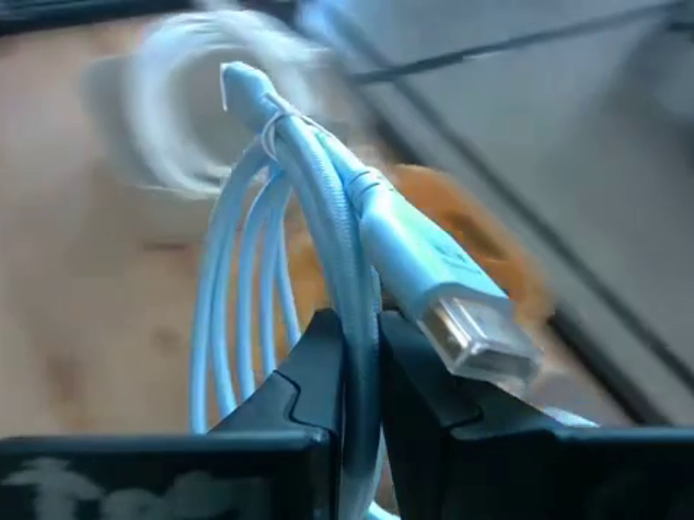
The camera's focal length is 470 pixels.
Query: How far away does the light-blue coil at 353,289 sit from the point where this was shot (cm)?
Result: 9.6 cm.
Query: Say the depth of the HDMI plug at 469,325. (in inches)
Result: 2.9 in.
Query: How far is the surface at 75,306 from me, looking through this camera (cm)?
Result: 31.7 cm.
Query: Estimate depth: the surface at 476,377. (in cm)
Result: 7.3 cm.
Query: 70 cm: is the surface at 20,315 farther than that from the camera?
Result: Nope.
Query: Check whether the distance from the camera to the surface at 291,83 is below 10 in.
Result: Nope.
